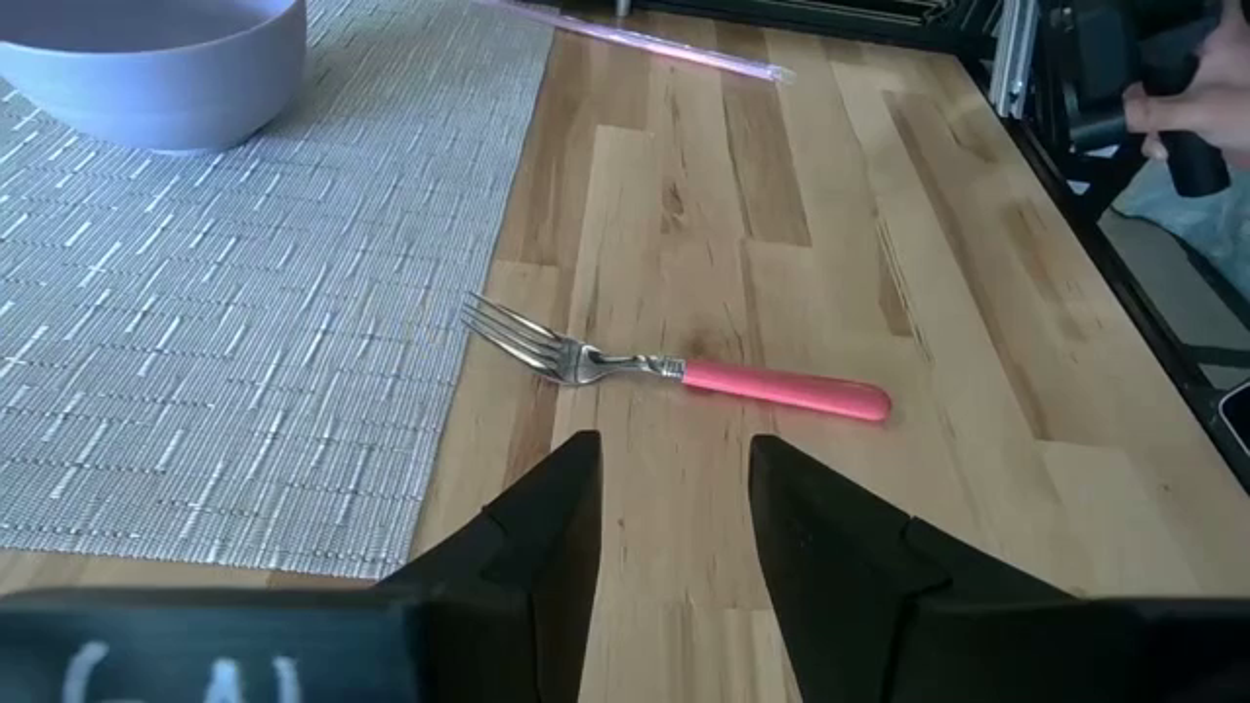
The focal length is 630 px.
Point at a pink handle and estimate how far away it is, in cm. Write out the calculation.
Location: (823, 393)
Edge pixels: (685, 368), (889, 406)
Size in pixels = √((889 − 685)² + (406 − 368)²) = 208 px
True size ≈ 9.3 cm
Distance from the camera = focal length × true size / size in pixels = 630 × 9.3 / 208 = 28.2 cm
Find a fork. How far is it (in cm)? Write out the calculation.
Location: (557, 354)
Edge pixels: (467, 327), (877, 421)
Size in pixels = √((877 − 467)² + (421 − 327)²) = 421 px
True size ≈ 19.3 cm
Distance from the camera = focal length × true size / size in pixels = 630 × 19.3 / 421 = 28.9 cm
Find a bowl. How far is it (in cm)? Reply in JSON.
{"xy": [166, 77], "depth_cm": 28.8}
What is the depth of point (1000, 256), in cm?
38.2
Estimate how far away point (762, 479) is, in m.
0.10
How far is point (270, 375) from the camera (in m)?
0.27
